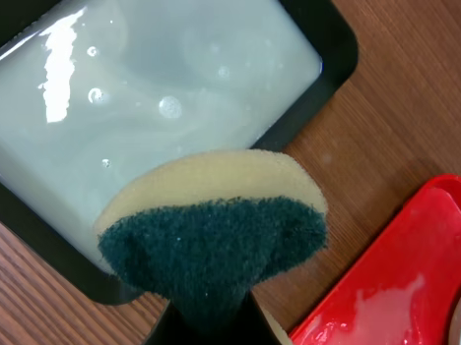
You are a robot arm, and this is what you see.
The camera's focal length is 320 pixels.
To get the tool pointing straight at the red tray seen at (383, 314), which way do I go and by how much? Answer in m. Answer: right: 0.167 m; down: 0.185 m
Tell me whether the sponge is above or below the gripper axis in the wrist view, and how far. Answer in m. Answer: up: 0.035 m
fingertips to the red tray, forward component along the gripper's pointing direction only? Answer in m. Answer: approximately 0.151 m
